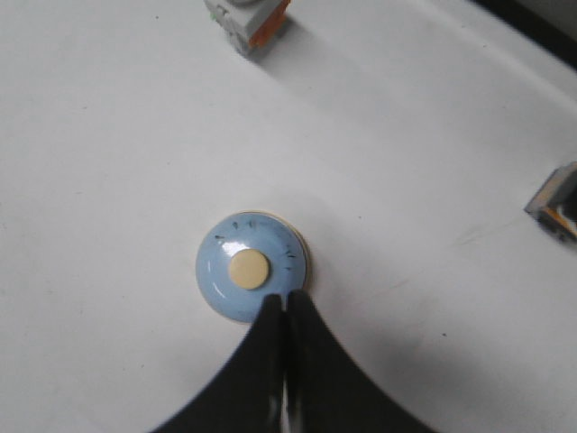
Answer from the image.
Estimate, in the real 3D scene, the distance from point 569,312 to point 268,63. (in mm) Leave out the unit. 227
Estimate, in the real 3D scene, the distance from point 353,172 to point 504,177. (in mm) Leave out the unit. 88
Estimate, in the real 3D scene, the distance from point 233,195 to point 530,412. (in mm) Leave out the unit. 207
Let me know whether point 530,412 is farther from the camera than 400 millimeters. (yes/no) No
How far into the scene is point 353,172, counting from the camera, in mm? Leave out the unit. 264
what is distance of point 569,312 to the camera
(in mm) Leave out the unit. 255
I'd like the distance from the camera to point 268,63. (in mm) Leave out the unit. 272
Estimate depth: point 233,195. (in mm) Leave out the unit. 263
